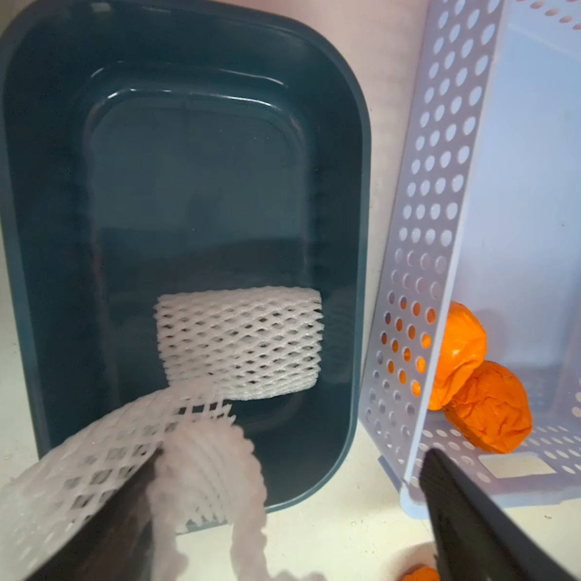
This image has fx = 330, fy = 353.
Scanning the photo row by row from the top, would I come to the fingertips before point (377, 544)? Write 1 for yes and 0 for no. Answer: 1.
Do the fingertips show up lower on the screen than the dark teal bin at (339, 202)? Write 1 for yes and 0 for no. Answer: 1.
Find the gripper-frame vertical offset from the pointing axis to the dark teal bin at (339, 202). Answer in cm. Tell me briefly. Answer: 4.2 cm up in the wrist view.
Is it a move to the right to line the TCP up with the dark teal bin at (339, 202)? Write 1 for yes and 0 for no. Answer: 1
